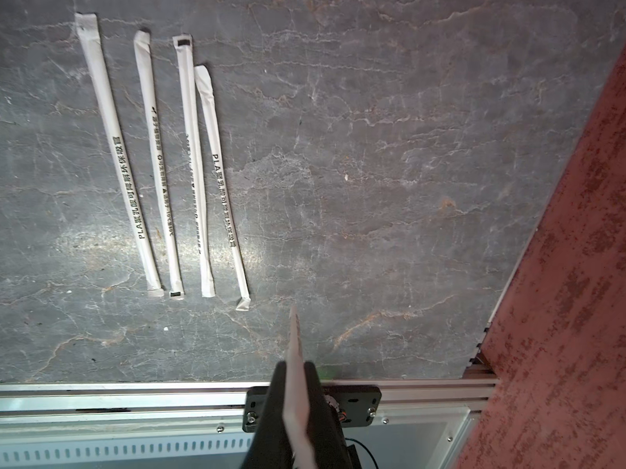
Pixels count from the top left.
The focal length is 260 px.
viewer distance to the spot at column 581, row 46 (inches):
11
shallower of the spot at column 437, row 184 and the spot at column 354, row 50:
spot at column 354, row 50
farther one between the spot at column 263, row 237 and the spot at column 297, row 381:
spot at column 263, row 237
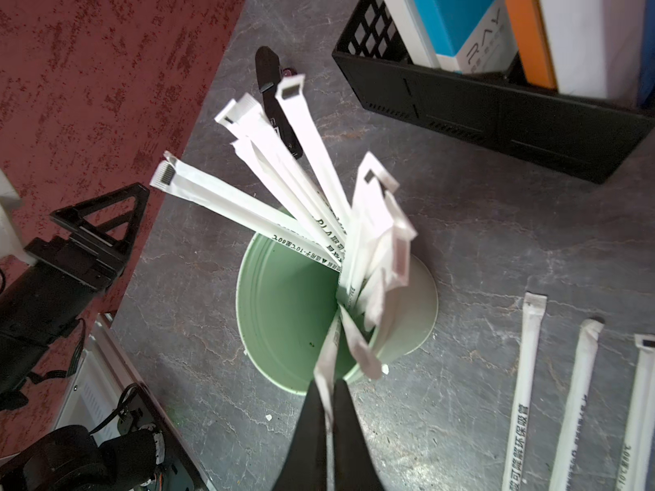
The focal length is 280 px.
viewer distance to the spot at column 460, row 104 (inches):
9
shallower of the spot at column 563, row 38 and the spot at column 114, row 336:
spot at column 563, row 38
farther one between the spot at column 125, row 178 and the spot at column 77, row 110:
spot at column 125, row 178
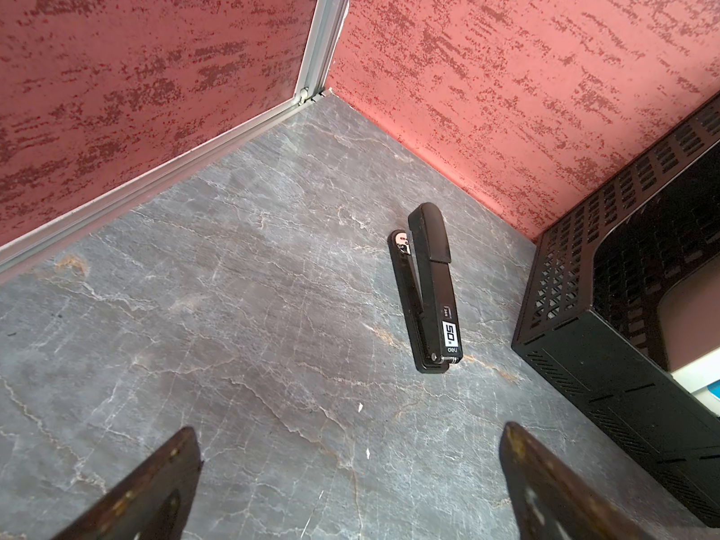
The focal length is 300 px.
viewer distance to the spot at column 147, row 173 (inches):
12
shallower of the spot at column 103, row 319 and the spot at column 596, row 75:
spot at column 103, row 319
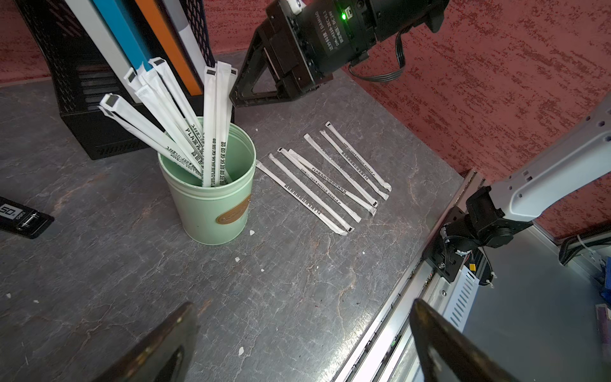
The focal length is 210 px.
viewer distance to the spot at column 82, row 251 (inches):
12
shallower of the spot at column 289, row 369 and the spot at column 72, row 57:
spot at column 289, row 369
